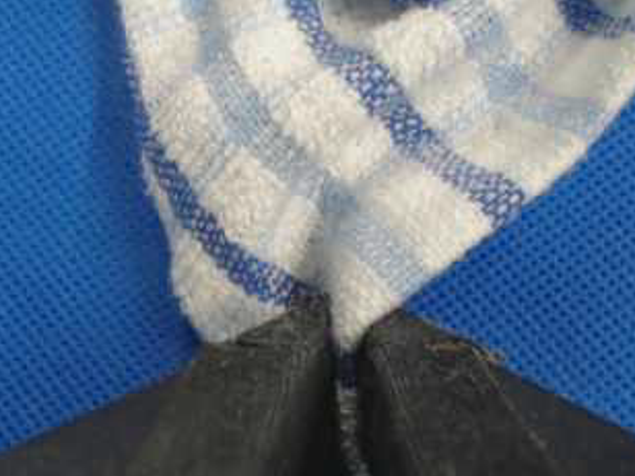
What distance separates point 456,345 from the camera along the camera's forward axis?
133mm

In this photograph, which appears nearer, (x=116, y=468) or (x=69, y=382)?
(x=116, y=468)

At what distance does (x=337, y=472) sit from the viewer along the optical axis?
14.8 cm

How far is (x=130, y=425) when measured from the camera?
0.346 ft

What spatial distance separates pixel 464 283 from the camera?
0.541 feet

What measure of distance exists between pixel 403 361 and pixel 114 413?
1.25 inches

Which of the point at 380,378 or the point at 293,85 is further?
the point at 293,85

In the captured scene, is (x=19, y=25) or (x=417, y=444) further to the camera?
(x=19, y=25)

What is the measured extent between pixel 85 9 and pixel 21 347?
45 mm

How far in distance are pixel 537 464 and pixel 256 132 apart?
86mm

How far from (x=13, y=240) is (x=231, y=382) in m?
0.063

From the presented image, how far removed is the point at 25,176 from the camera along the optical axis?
169 mm

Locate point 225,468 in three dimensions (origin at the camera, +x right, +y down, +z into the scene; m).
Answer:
(-0.007, 0.017, 0.095)

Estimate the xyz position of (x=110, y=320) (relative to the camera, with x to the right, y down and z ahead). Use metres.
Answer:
(-0.026, 0.010, 0.166)

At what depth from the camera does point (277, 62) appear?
0.585 feet

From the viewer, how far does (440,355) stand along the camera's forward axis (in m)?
0.130

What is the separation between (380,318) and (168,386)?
3.8 cm

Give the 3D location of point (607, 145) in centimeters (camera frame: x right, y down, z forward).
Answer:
(3.7, -1.2, 16.9)

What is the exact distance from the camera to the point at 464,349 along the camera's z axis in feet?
0.430

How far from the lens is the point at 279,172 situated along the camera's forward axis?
173 mm

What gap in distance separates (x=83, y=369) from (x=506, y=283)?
54 millimetres
